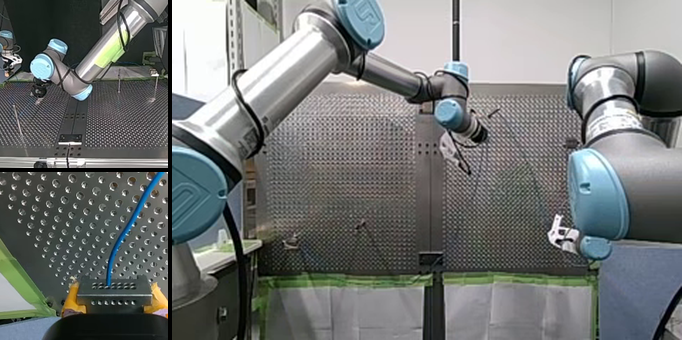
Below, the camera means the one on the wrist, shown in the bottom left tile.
I want to know how far pixel <57, 310> is from the camera. (Unit: centimeters) Leave out the unit.
=> 41.0
Distance of pixel <61, 260> from the lens, in centimeters? Leave out the unit.
=> 31.9
Tell me how far it is between pixel <36, 308> and pixel <57, 310>. (Unit: centimeters) Leave out the unit.
=> 4.5
How far is pixel <38, 231> from where the picture was taken, in centimeters? Leave out the unit.
=> 29.2
